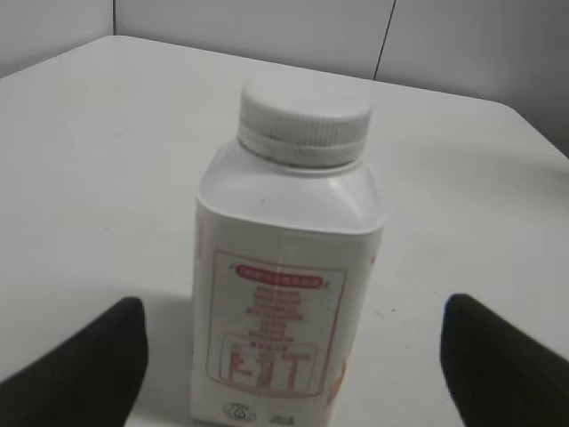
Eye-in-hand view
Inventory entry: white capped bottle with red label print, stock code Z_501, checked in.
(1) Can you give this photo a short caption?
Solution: A white bottle with red printing on its label stands between two dark gripper fingers.
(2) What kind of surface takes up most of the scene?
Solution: Most of the scene is a plain, smooth white surface, like a tabletop.
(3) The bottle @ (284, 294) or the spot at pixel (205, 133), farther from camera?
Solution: the spot at pixel (205, 133)
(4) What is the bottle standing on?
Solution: A white surface
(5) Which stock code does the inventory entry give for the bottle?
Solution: The stock code given is Z_501.
